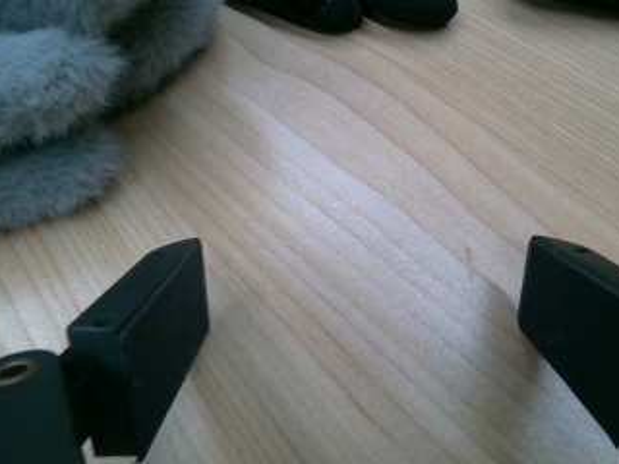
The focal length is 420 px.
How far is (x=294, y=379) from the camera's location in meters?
0.097

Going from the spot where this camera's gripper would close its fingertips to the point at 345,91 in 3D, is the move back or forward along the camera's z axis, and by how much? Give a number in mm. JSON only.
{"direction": "forward", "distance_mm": 27}

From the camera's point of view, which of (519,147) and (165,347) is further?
(519,147)

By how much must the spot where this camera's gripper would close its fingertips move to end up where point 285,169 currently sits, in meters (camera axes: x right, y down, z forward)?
(-0.021, -0.025, 0.013)

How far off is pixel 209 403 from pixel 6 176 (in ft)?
0.269

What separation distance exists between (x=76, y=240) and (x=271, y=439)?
74 mm

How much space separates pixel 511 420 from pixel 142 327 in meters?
0.080

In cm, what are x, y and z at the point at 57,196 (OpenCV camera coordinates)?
(-6.9, -1.0, 11.8)

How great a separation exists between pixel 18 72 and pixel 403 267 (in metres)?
0.106

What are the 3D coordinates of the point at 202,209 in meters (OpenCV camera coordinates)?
(-0.030, -0.006, 0.120)

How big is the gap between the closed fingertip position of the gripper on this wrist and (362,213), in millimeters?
13

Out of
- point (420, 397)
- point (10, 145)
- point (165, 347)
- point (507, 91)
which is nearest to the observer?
point (165, 347)

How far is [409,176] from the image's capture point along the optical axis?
0.123 m

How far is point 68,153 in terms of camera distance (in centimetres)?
12.0

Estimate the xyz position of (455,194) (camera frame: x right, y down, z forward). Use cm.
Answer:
(4.2, -1.1, 11.9)

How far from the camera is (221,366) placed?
0.327ft

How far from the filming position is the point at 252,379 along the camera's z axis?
98 millimetres

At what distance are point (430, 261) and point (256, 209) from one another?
5.0 centimetres

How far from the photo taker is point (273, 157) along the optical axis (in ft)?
0.418

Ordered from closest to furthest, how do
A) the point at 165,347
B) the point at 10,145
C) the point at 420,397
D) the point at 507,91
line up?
the point at 165,347
the point at 420,397
the point at 10,145
the point at 507,91

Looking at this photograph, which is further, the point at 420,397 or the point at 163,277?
the point at 420,397

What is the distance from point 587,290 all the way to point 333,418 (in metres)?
0.058

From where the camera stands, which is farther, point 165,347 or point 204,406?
point 204,406

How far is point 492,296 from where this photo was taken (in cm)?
10.5

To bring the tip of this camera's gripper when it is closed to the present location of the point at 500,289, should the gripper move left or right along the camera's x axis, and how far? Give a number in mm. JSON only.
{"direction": "right", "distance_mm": 35}

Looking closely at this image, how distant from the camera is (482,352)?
98 mm

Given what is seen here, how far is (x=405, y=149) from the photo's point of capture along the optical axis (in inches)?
5.00
